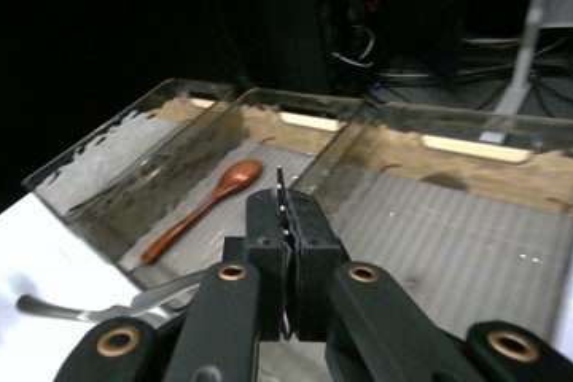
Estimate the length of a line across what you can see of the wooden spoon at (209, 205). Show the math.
Real size ≈ 16.8 cm
Endpoints: (152, 262), (255, 161)
Size in the image = √((255 − 152)² + (262 − 161)²) = 144 px
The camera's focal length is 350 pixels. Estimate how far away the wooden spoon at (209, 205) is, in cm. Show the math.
Depth = focal length × real size ÷ size in the image = 350 × 16.8 ÷ 144 = 40.8 cm
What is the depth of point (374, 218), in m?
0.324
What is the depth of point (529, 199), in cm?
28.6
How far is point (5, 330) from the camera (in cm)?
36.8
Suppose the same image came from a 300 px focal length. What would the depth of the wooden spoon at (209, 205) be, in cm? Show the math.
Depth = focal length × real size ÷ size in the image = 300 × 16.8 ÷ 144 = 35.0 cm
